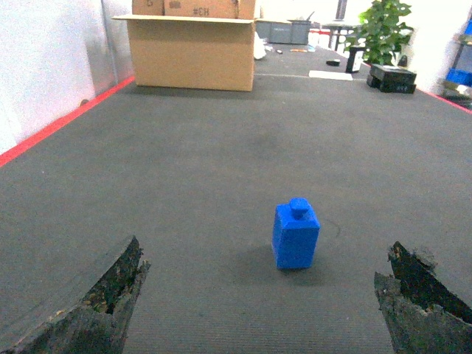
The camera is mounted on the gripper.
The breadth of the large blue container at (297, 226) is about 58 mm.
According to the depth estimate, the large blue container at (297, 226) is 347 mm from the camera.
